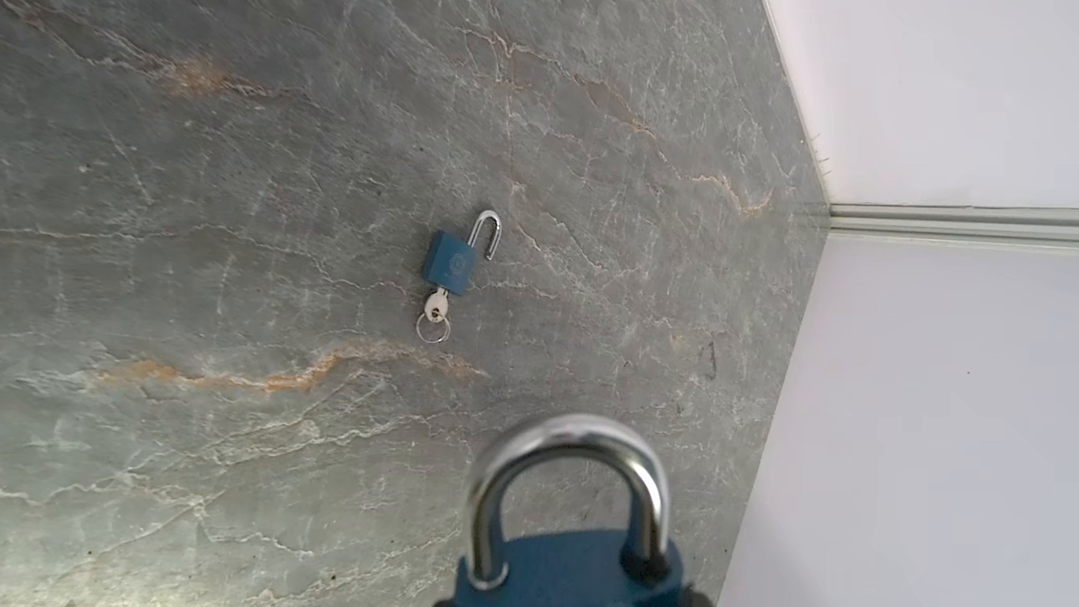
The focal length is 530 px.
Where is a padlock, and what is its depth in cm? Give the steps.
Location: (566, 603)
Endpoints: (457, 575), (681, 580)
Span in pixels = sqrt((681 - 457)^2 + (580 - 575)^2) = 224 px
Actual span: about 3.5 cm
Distance from the camera = focal length * actual span / span in pixels = 530 * 3.5 / 224 = 8.3 cm
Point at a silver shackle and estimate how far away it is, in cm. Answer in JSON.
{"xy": [566, 435], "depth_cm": 7.7}
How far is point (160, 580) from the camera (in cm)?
20.5
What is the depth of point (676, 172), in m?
0.434
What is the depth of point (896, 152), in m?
0.659
